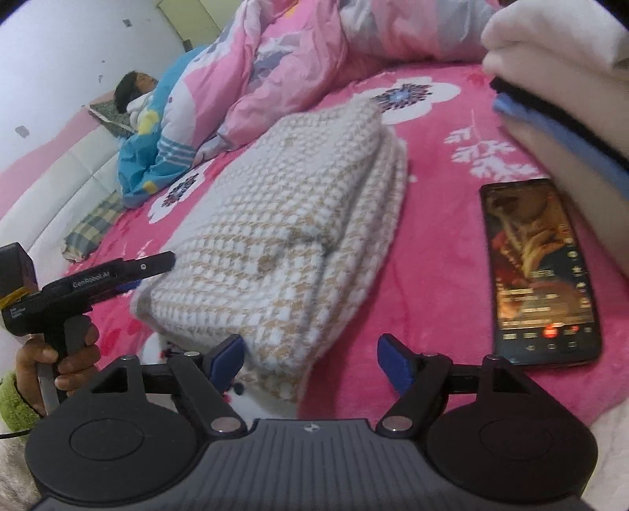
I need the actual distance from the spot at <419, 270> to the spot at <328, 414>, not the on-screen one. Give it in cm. ~11.6cm
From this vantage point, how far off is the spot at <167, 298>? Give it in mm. It's about 204mm away.
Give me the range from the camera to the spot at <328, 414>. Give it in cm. Maybe 16.3cm.
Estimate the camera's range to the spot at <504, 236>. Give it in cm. About 17.5cm from the camera.
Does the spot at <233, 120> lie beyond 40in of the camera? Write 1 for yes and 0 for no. 0
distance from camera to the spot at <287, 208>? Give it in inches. Close to 8.1in.
